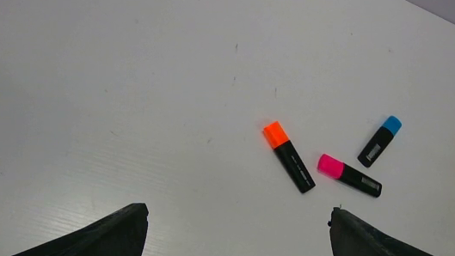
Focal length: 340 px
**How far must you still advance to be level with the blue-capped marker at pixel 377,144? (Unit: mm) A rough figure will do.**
Approx. 283 mm.

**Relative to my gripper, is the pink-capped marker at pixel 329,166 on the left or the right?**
Right.

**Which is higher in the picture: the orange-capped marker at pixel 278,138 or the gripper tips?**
The orange-capped marker at pixel 278,138.

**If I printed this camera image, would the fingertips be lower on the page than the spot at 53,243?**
No.

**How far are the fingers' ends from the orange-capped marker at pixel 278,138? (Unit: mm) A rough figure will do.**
Approx. 315 mm.

